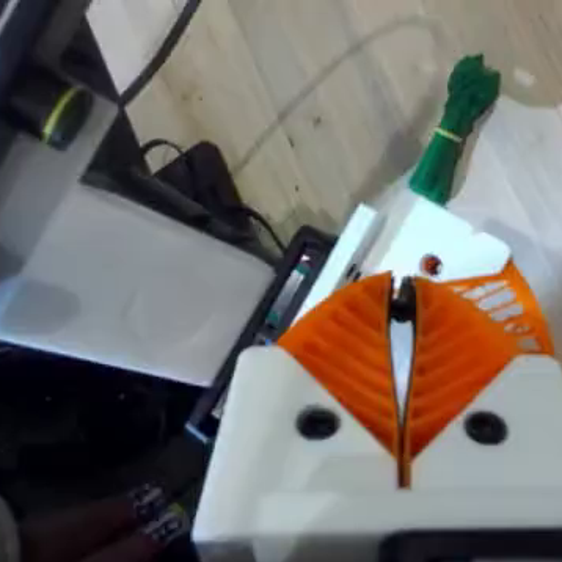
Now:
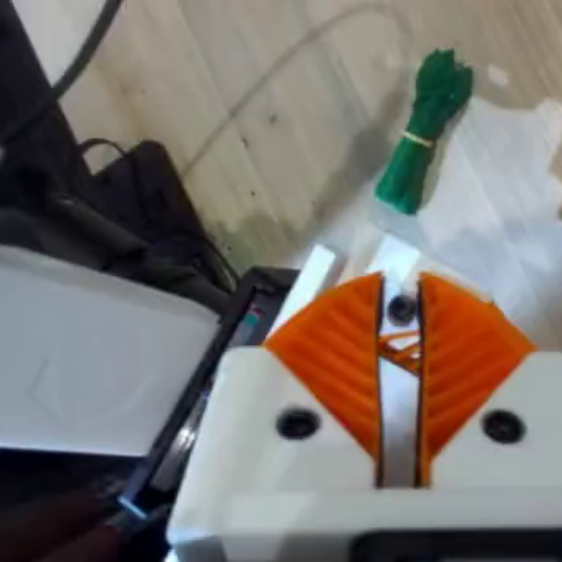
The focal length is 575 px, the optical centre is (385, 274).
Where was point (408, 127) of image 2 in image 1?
[440, 125]
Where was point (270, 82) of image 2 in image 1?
[316, 88]
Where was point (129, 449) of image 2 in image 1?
[195, 378]
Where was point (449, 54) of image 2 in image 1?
[479, 58]
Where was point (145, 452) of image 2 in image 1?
[209, 383]
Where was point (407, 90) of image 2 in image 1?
[440, 93]
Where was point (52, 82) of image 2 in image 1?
[122, 86]
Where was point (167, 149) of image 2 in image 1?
[220, 150]
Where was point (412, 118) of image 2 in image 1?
[443, 117]
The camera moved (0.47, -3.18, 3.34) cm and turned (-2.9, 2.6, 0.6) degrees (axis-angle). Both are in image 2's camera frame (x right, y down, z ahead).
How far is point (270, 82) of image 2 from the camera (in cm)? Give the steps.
In image 1: (316, 88)
Lens distortion: small
Corrected for the turn = (316, 88) rotated by (2.9, -2.6, -0.6) degrees = (286, 55)
Disparity in y = 55 − 82 = -27 px
Pixels from centre = 55 − 274 = -219 px
Depth = (focal length × move down − pixels from centre × move ahead) / disparity = (575 × (-3.18) − (-219) × 3.34) / (-27) = (-1828.5 − (-731.46)) / (-27) = -1097.04 / (-27) = 40.6 cm
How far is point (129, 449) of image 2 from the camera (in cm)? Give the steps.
In image 1: (195, 378)
Lens distortion: small
Corrected for the turn = (195, 378) rotated by (2.9, -2.6, -0.6) degrees = (168, 352)
Disparity in y = 352 − 449 = -97 px
Pixels from centre = 352 − 274 = 78 px
Depth = (focal length × move down − pixels from centre × move ahead) / disparity = (575 × (-3.18) − 78 × 3.34) / (-97) = (-1828.5 − 260.52) / (-97) = -2089.02 / (-97) = 21.5 cm
